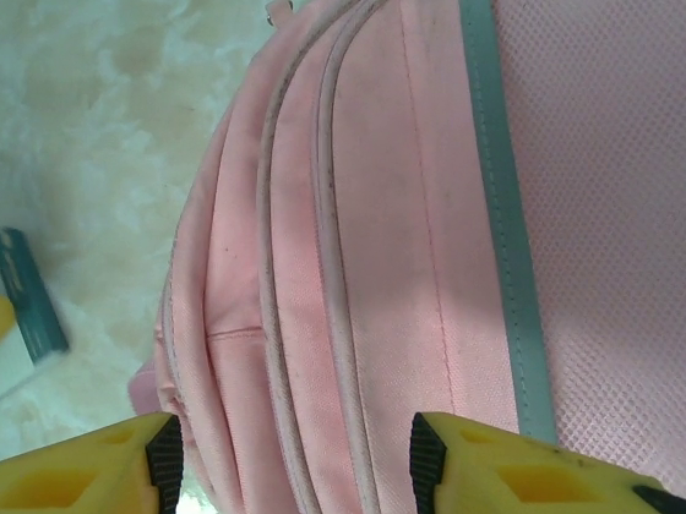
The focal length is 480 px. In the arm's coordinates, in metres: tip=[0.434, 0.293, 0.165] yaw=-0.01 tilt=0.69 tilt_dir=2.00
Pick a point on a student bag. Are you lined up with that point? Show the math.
Student bag: at (392, 201)
Going straight down, the gripper lands at: (360, 397)
Offset right in the image ≈ 0.011 m
Offset up in the image ≈ 0.063 m
Image right, in the arm's axes = (cos(yaw), sin(yaw)) = (cos(-0.01), sin(-0.01)) = (1.000, -0.010)
Image up, in the arm's axes = (-sin(yaw), cos(yaw)) = (0.010, 1.000)
Move = offset right × image right + offset up × image up = 0.011 × (1.000, -0.010) + 0.063 × (0.010, 1.000) = (0.012, 0.063) m
Target = tip + move = (0.434, 0.293) + (0.012, 0.063) = (0.446, 0.356) m
Distance to move = √(0.012² + 0.063²) = 0.064 m
Lined up (within 0.02 m)? 0.064 ≥ 0.02, so no
